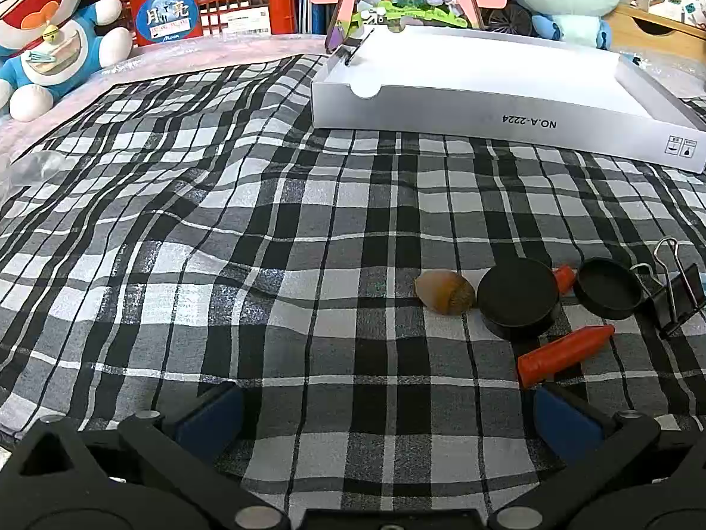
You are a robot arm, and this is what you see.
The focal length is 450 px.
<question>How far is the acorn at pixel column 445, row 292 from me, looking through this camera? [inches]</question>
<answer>6.8</answer>
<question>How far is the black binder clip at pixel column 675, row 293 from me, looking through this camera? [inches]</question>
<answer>6.7</answer>
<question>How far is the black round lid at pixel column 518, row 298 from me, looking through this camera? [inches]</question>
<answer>6.7</answer>
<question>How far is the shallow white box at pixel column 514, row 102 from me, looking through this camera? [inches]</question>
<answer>10.3</answer>
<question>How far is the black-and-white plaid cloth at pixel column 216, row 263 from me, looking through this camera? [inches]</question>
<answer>7.4</answer>
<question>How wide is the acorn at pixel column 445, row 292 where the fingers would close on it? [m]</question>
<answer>0.024</answer>
